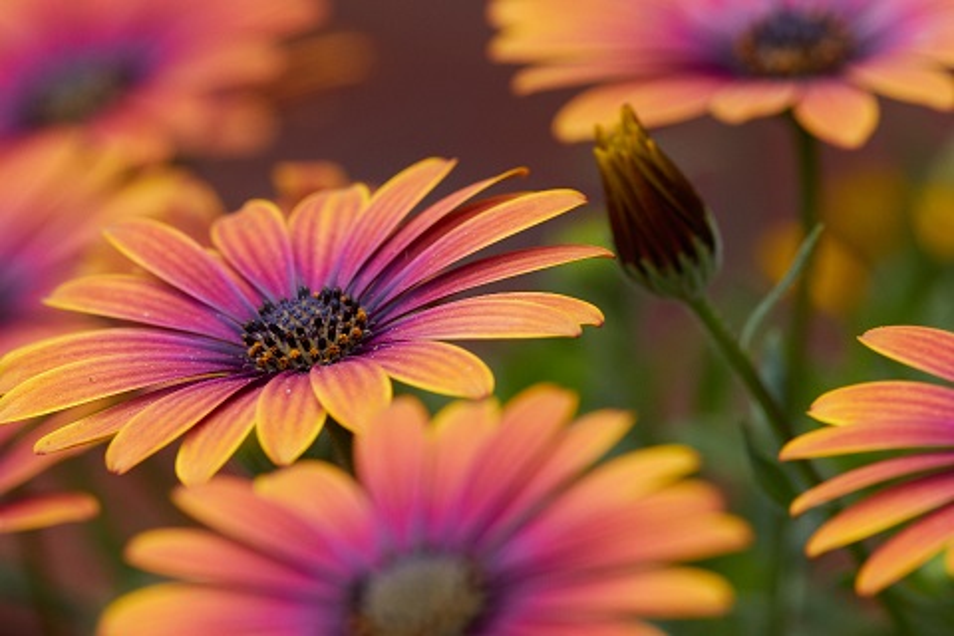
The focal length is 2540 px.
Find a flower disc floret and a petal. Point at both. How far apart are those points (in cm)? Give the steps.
Flower disc floret: at (305, 330), depth ≈ 26.6 cm
Petal: at (489, 273), depth ≈ 25.4 cm
Offset across the image ≈ 2.0 cm
Depth offset = 26.6 − 25.4 = 1.2 cm
Distance = √(offset across the image² + depth offset²) = √(2.0² + 1.2²) = 2.3 cm
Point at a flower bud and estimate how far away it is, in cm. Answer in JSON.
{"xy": [654, 213], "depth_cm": 26.5}
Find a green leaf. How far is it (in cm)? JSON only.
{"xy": [780, 287], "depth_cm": 26.5}
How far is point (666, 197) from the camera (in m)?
0.264
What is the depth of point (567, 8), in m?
0.325
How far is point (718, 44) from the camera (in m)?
0.326
